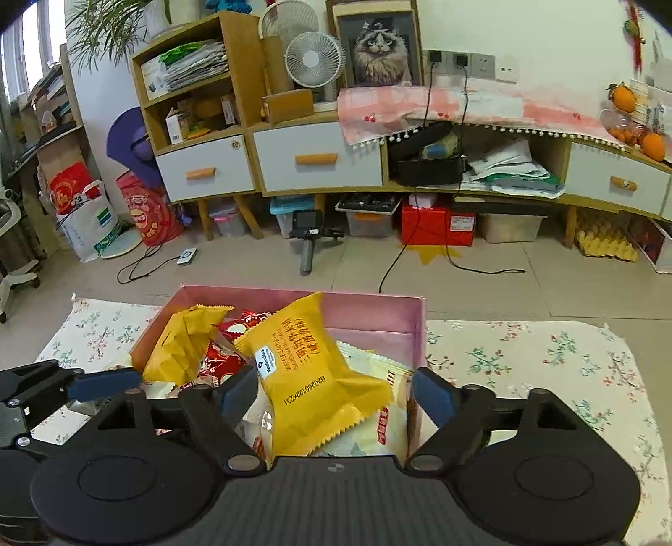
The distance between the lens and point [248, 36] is 67 cm.
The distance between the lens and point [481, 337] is 27 cm.
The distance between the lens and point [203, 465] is 5 cm.
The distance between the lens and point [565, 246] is 86 cm.
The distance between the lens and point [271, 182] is 90 cm.
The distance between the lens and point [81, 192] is 106 cm.
